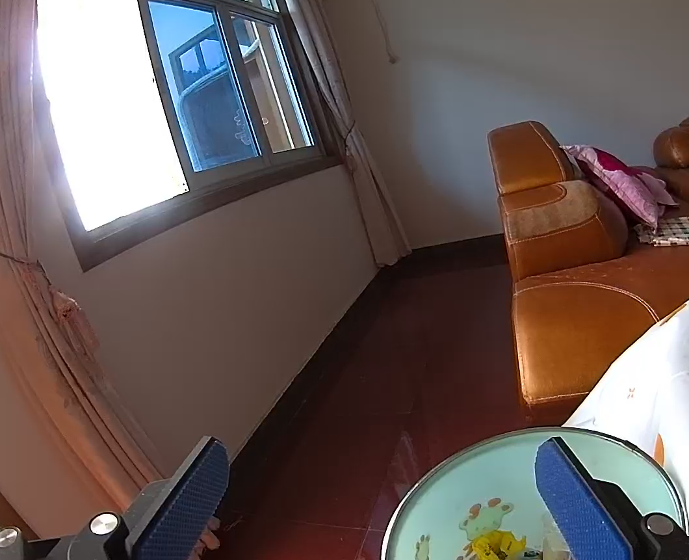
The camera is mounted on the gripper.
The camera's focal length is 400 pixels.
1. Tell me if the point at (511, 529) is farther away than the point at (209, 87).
no
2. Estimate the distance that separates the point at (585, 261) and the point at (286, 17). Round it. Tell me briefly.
Looks like 225 centimeters.
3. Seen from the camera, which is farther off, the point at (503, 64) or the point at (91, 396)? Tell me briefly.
The point at (503, 64), by depth.
